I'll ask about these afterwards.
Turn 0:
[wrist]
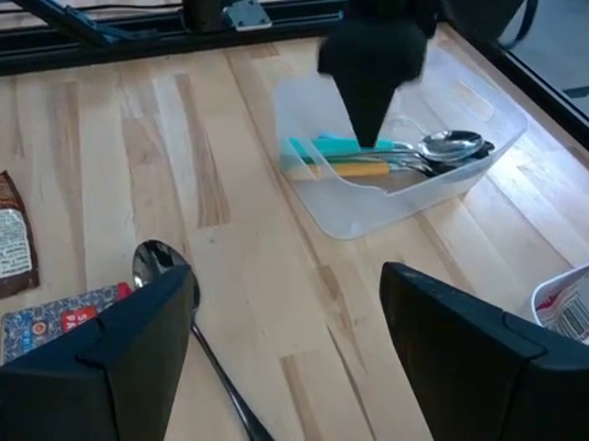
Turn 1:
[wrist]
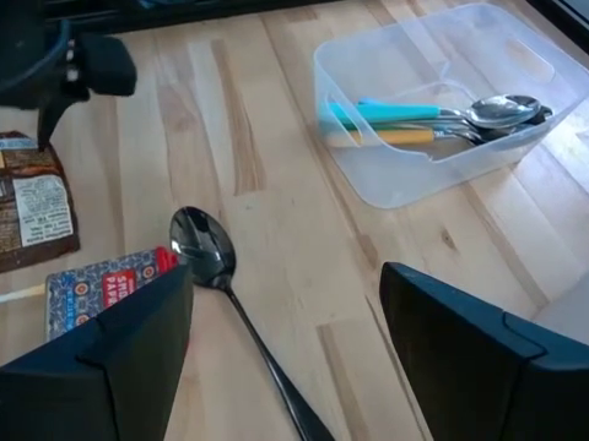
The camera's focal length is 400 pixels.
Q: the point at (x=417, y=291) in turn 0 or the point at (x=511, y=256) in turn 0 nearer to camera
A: The point at (x=417, y=291) in turn 0
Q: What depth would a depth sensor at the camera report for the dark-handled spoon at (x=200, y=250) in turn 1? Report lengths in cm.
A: About 29.7 cm
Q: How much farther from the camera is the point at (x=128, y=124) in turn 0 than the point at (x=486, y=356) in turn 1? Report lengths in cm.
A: 35.4 cm
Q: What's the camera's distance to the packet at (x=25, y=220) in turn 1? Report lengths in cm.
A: About 31.0 cm
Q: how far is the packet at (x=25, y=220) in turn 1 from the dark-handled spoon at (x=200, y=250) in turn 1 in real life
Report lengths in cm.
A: About 15.5 cm
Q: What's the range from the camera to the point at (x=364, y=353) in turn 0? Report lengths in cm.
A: About 30.4 cm
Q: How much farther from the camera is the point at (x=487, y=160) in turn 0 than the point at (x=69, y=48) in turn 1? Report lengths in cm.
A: 9.6 cm
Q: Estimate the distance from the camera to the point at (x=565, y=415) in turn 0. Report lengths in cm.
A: About 5.5 cm
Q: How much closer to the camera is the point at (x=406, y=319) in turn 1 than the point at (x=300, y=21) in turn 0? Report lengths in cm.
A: 46.5 cm
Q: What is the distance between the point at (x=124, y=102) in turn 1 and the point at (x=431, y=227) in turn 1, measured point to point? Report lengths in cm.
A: About 33.0 cm
